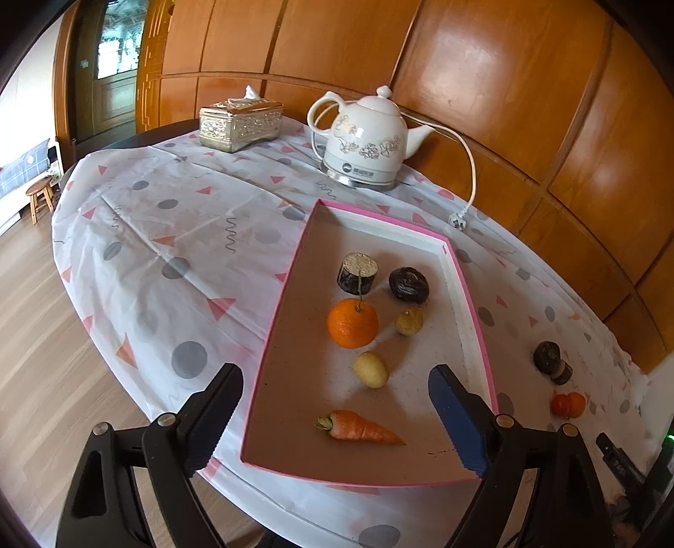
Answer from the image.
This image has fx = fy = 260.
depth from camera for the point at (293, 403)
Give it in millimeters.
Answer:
170
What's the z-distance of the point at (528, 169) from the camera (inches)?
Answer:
15
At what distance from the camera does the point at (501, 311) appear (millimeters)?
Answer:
310
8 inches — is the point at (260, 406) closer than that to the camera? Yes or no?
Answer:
Yes.
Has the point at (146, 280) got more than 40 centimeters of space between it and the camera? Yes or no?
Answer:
No.
